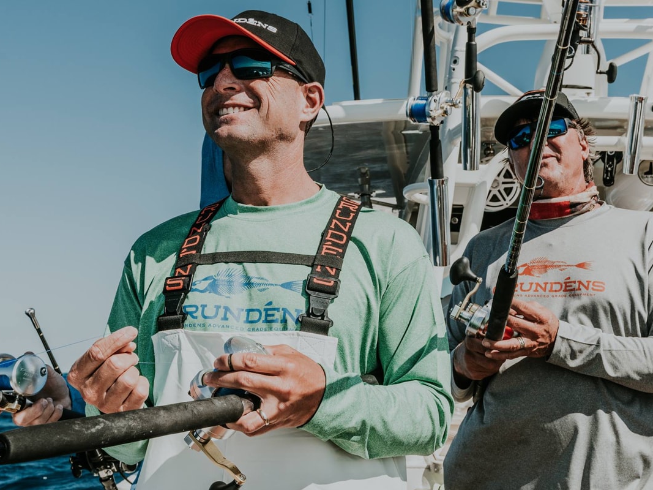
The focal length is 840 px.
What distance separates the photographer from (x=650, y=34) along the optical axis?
5833 mm

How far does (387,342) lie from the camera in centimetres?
171

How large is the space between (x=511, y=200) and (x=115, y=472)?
10.2ft

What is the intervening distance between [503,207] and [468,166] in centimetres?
187

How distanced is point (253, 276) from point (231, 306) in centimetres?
8

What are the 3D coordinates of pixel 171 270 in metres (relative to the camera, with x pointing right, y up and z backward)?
(-0.34, -0.06, -1.85)

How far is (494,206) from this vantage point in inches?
215

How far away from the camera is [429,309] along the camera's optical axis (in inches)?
68.4

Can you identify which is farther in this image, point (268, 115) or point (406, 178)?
point (406, 178)

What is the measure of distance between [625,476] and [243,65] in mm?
1617

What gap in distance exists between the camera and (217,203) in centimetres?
201

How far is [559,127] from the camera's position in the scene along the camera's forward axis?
2845 millimetres

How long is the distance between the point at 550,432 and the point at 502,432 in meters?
0.16

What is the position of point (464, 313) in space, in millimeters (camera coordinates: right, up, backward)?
(426, -210, -2563)

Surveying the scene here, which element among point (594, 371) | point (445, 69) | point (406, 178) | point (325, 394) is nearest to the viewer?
point (325, 394)

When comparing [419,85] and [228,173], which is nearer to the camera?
[228,173]

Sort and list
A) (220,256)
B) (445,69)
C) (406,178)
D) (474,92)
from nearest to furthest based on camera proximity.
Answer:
(220,256) < (474,92) < (445,69) < (406,178)

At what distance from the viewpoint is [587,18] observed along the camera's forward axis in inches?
110

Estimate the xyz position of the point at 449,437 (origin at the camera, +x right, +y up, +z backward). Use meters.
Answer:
(0.69, -1.09, -4.70)

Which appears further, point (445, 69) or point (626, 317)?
point (445, 69)

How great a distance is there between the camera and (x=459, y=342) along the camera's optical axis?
2.88 meters

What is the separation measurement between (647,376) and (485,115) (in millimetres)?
2886

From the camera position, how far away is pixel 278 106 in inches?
73.0
